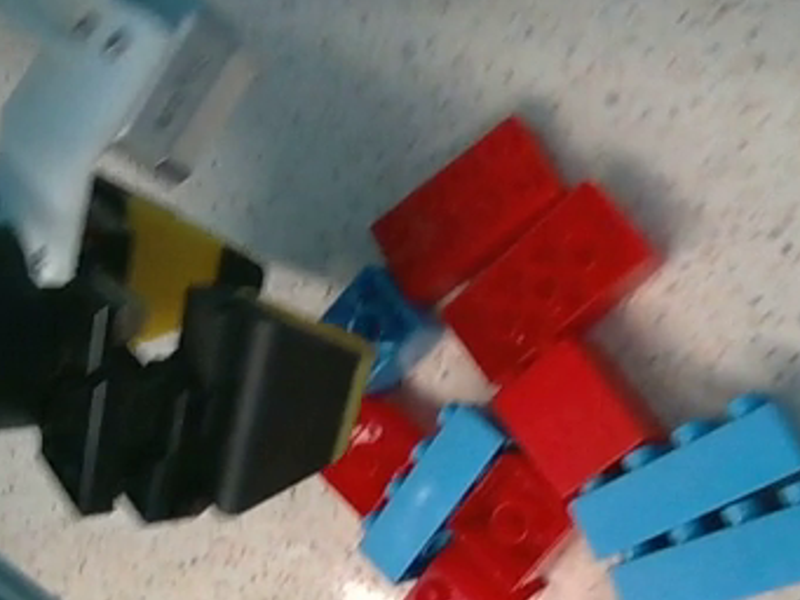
Relative to the camera, the light blue lego at (723, 462) sits at a depth of 24.8 centimeters.
To grasp the light blue lego at (723, 462), the gripper must open about 2.1 centimeters.
